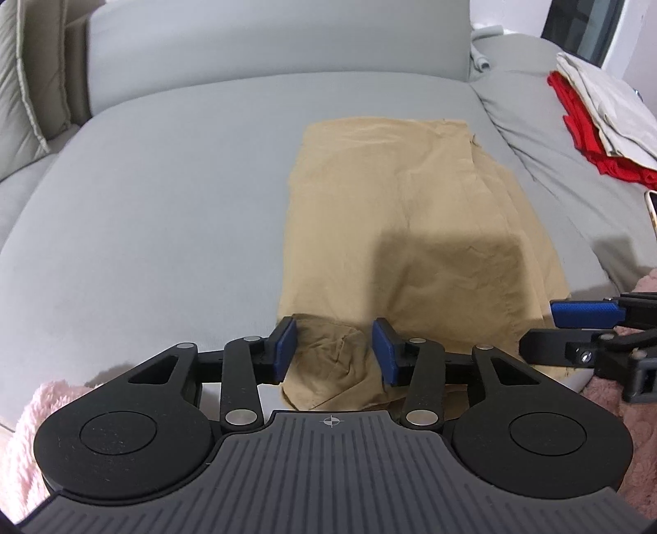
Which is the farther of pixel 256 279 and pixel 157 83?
pixel 157 83

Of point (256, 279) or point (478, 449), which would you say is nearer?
point (478, 449)

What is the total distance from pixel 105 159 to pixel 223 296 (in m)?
0.299

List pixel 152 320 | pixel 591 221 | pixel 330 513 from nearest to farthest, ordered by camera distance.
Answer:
pixel 330 513, pixel 152 320, pixel 591 221

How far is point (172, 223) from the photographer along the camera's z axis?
0.235 m

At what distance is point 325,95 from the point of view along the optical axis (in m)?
0.376

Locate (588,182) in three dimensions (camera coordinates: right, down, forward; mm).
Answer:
(292, -100, 255)

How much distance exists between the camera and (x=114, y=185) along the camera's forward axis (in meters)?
0.268

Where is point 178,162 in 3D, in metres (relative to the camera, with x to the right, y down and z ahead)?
(-0.169, -0.114, 0.284)

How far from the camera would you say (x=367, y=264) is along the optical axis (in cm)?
16.0

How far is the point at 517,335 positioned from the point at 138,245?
282 mm

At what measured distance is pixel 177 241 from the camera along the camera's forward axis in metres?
0.224

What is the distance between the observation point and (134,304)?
188 mm

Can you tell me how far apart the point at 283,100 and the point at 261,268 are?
27.4 cm

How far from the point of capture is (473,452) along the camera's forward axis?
4.9 cm

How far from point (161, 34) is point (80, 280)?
531mm

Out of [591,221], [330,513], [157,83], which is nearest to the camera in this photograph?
[330,513]

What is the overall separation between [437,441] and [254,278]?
17.8cm

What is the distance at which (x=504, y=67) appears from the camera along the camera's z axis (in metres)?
0.394

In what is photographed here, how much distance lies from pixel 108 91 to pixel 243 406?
733 mm

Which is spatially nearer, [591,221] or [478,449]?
[478,449]

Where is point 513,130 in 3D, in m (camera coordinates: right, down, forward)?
(0.249, -0.193, 0.346)

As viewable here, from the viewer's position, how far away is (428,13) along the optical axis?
1.401 feet
